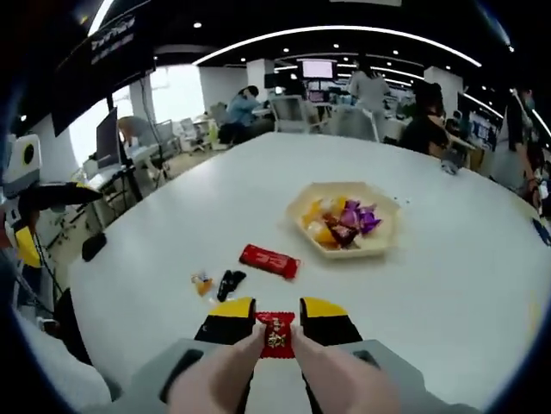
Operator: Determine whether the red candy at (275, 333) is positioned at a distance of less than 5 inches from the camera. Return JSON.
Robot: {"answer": true}
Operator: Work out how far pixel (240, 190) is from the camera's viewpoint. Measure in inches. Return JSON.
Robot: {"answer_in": 17.6}
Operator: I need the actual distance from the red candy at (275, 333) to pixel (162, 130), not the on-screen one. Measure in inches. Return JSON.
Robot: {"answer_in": 120.1}
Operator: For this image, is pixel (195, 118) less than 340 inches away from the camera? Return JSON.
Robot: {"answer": true}
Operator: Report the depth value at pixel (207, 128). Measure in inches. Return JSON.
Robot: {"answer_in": 150.7}
